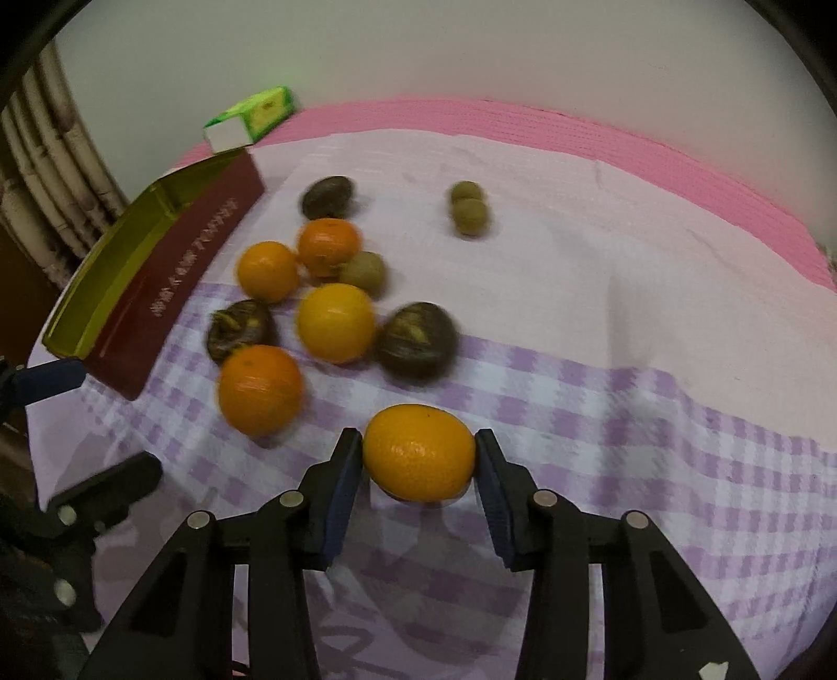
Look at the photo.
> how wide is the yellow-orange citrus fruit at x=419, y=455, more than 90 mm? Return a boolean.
False
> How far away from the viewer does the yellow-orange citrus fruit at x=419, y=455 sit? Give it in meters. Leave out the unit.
0.097
